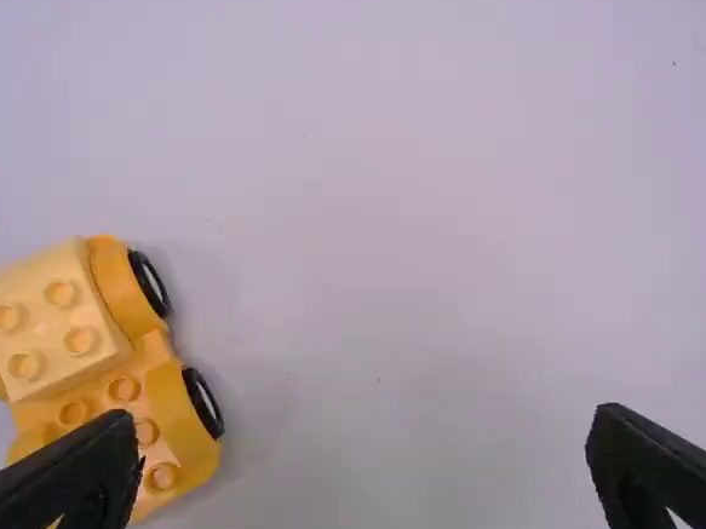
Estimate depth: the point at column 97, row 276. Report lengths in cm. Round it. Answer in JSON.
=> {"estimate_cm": 16}
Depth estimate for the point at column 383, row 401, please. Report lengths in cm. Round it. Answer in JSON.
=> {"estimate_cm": 19}
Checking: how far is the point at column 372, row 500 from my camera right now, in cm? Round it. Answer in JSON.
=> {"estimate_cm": 18}
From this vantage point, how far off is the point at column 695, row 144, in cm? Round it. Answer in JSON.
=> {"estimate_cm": 24}
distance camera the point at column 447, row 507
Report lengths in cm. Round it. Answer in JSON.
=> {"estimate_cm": 18}
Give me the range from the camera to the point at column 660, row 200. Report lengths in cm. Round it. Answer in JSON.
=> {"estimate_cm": 23}
